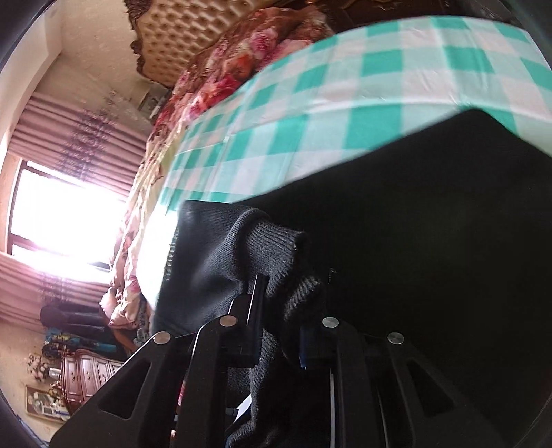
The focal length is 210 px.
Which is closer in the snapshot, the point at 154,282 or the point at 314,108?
the point at 314,108

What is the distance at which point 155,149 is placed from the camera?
1180mm

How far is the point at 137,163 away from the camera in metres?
2.05

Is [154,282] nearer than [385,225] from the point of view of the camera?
No

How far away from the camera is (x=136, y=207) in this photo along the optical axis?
3.453 ft

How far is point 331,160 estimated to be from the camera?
19.8 centimetres

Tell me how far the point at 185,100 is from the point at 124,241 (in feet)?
3.08

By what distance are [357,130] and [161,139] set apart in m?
1.38

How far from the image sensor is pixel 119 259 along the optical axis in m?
1.01

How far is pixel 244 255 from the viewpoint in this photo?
0.14 m

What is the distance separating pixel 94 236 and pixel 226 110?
2.40 m

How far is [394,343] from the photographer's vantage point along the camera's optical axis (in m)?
0.07

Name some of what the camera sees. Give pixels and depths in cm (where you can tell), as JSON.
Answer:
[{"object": "black knit pants", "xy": [262, 248]}, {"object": "green-white checked bedsheet", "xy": [345, 103], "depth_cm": 20.4}]

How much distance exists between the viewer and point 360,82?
0.20m

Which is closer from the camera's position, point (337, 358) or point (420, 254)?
point (337, 358)

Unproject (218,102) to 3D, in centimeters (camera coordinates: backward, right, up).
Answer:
(-68.4, -22.3, 47.9)

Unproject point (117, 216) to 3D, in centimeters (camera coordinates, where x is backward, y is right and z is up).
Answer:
(-199.0, -187.1, 14.0)

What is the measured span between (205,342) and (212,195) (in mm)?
324
